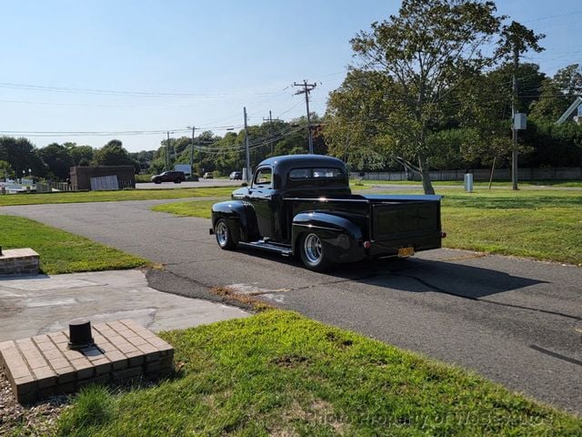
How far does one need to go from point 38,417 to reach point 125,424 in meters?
0.61

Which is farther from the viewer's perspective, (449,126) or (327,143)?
(449,126)

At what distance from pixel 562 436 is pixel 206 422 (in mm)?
2110

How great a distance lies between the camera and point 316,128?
7531 centimetres

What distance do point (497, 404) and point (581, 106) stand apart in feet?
202

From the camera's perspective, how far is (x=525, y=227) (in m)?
12.1

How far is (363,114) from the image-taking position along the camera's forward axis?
2255 centimetres

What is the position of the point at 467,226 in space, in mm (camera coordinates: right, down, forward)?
(4508, 197, 13367)

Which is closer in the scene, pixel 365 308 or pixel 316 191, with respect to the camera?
pixel 365 308

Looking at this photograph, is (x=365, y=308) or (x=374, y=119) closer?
(x=365, y=308)

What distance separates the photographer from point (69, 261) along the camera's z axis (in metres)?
9.56

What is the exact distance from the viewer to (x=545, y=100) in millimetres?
61625

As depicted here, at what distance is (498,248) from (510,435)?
24.9ft

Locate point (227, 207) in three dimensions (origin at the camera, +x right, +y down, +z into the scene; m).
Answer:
(-1.32, -0.24, 10.96)

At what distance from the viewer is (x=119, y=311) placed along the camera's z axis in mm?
6207

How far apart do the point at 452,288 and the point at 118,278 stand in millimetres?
5066

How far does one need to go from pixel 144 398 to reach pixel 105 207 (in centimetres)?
2428

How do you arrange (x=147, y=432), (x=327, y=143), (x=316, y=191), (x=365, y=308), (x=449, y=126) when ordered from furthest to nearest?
(x=449, y=126), (x=327, y=143), (x=316, y=191), (x=365, y=308), (x=147, y=432)

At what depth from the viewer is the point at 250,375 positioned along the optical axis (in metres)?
3.94

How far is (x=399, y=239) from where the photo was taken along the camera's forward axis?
316 inches

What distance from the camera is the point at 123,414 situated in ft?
11.0

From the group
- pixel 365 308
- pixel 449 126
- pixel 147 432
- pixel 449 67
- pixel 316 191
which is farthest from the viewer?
pixel 449 126

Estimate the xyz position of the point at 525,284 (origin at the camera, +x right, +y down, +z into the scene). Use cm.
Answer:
(325, 91, 727)
